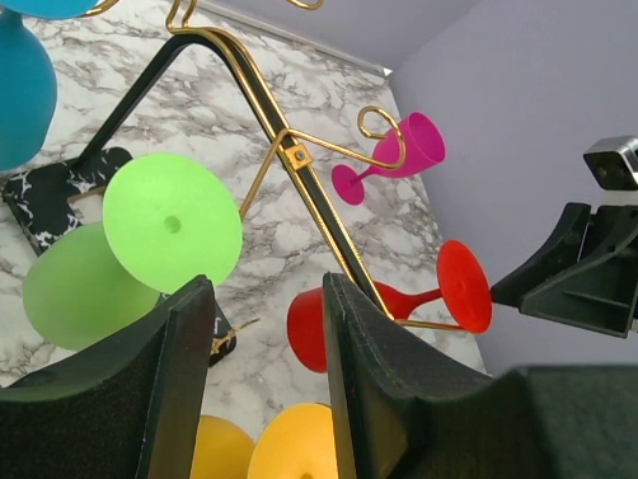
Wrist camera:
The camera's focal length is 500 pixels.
[request] How far is the surface at (587, 356) from where the picture was taken? Tell me briefly.
[reply] 823 millimetres.
[request] how much further is the surface at (375, 117) than the surface at (163, 464) from the cam
Tell me briefly.
[reply] Around 893 millimetres deeper.
[request] Which is the more distant of the surface at (394, 109) and the surface at (581, 121)? Tell me briefly.
[reply] Looks like the surface at (394, 109).
[request] How much distance separates the camera from the surface at (486, 136)? Tell me briefly.
[reply] About 952 millimetres from the camera.
[request] Estimate the distance from the camera to the surface at (609, 200). Tell me briefly.
[reply] 426 millimetres from the camera.
[request] Between the surface at (375, 117) and the surface at (587, 356), what's the distance? Tell me briefly.
[reply] I get 556 millimetres.
